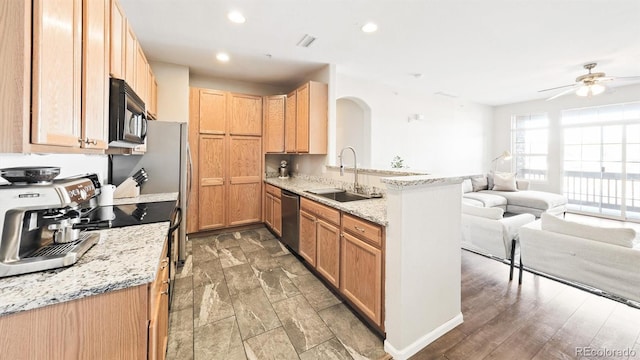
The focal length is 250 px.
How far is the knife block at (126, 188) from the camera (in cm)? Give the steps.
Edge pixels: (114, 192), (139, 192)
Physical size ≈ 26.4 cm
Apparent size = 139 - 114 = 25 px
Depth = focal length × physical size / apparent size = 250 × 26.4 / 25 = 264.0 cm
